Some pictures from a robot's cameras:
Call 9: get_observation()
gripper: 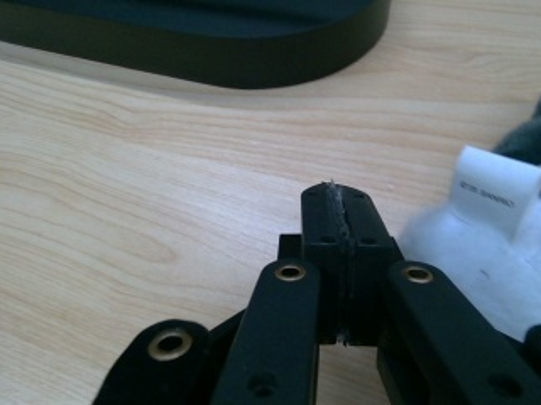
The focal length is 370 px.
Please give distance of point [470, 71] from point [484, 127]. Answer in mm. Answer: 41
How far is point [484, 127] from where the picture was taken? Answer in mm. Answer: 162
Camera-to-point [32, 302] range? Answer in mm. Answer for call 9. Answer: 140
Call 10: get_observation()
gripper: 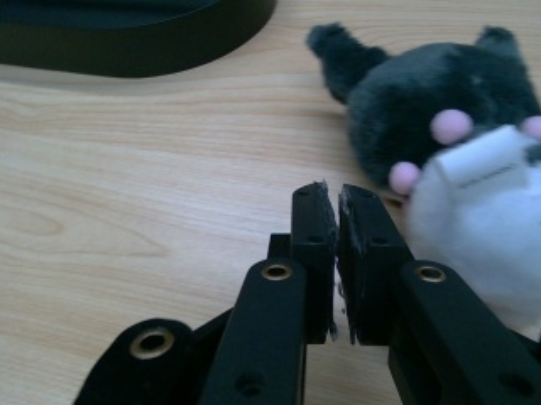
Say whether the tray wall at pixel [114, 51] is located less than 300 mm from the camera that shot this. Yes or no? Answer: yes
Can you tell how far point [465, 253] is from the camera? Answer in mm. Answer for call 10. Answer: 86
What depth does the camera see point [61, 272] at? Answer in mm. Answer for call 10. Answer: 149
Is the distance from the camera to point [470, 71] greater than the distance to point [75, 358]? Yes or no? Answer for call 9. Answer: yes
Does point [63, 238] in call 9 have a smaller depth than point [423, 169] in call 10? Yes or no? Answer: no
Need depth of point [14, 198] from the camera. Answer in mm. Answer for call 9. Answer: 169
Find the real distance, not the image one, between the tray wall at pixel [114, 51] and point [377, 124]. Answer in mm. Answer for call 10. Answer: 150
